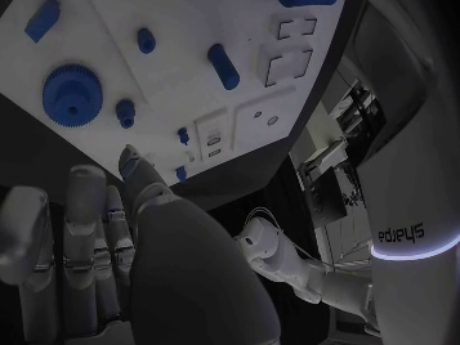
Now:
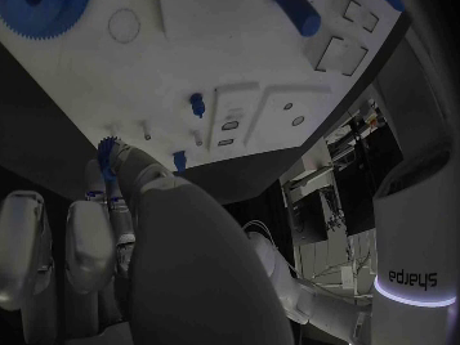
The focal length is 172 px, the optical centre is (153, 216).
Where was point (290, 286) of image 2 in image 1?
[298, 267]
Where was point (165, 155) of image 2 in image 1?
[169, 172]
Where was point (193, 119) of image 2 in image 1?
[182, 145]
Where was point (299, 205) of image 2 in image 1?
[316, 185]
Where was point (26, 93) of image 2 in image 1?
[67, 152]
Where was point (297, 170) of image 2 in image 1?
[307, 152]
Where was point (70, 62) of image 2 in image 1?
[95, 132]
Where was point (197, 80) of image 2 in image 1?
[179, 120]
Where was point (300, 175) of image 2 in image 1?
[313, 155]
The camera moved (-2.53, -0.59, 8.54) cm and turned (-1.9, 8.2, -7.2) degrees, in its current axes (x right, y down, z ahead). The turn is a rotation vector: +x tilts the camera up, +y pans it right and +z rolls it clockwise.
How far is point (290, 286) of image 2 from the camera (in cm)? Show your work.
Match in image 1: (298, 267)
Lens distortion: too large to triangulate
Depth ≈ 37.6 cm
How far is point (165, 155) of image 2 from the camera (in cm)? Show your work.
Match in image 1: (169, 172)
Lens distortion: too large to triangulate
Depth ≈ 27.1 cm
